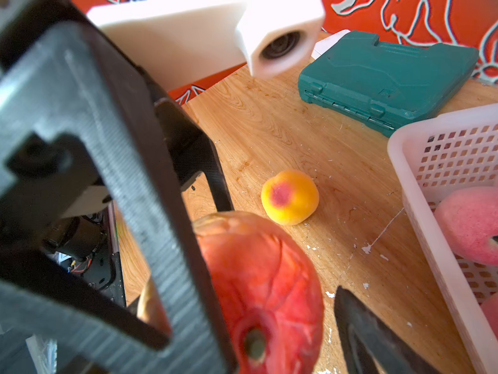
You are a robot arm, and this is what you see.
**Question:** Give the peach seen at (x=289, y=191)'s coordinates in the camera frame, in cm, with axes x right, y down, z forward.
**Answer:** 5.9, 1.1, 27.9

